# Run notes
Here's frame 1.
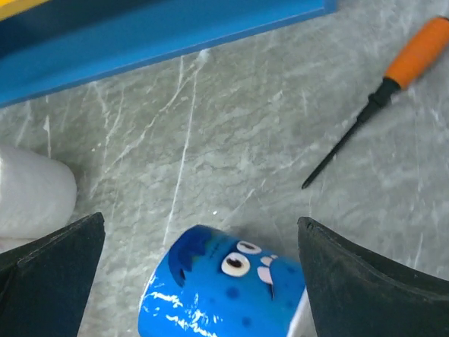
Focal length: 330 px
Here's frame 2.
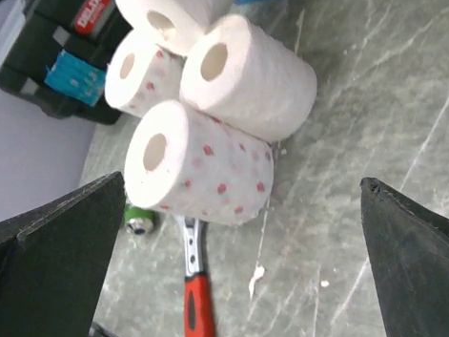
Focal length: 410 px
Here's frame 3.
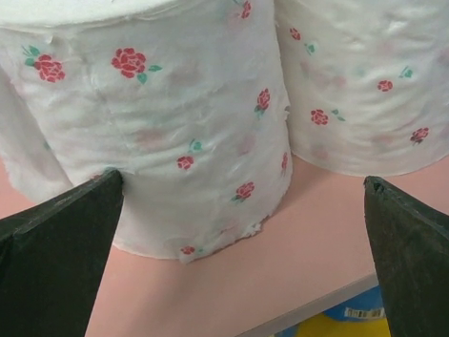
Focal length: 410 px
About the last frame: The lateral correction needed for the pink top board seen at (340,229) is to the right.
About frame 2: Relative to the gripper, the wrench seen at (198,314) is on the left.
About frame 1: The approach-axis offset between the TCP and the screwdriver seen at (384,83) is 0.176 meters.
